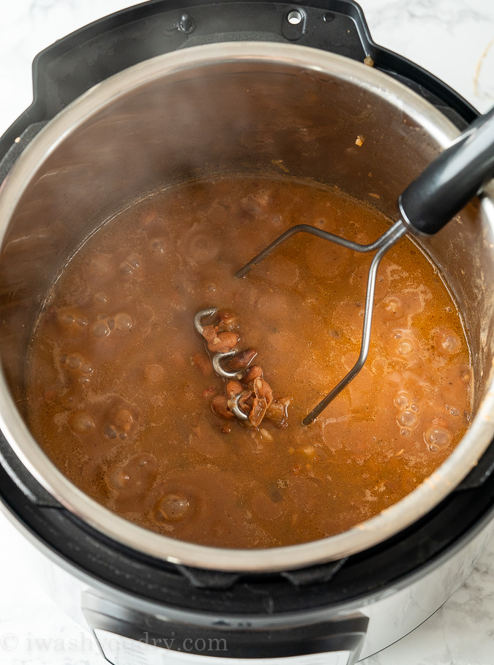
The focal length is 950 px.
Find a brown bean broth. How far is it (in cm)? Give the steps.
Pixel: (302, 352)
Edges: (31, 355), (467, 377)
Size in the image = sqrt((467 - 31)**2 + (377 - 355)**2) = 437 px
Physical size ~ 21.3 cm
Distance from the camera = focal length * physical size / size in the image = 950 * 21.3 / 437 = 46.3 cm
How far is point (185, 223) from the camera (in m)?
0.497
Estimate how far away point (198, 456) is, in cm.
44.9
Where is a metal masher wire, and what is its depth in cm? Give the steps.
Pixel: (369, 294)
Edges: (312, 421), (342, 238)
Size in the image = sqrt((342 - 312)**2 + (421 - 238)**2) = 185 px
Physical size ~ 8.5 cm
Distance from the camera = focal length * physical size / size in the image = 950 * 8.5 / 185 = 43.6 cm
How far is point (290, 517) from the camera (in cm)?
43.6
